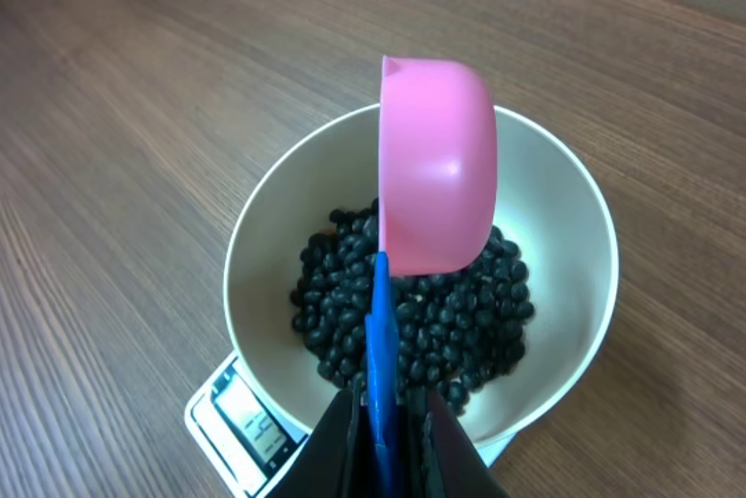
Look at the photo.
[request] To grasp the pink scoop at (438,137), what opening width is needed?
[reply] 3.6 centimeters.
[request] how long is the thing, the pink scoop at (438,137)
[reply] 6.9 centimeters.
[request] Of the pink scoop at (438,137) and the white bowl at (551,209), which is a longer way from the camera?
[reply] The white bowl.
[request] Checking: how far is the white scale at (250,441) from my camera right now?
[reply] 25.1 centimeters.
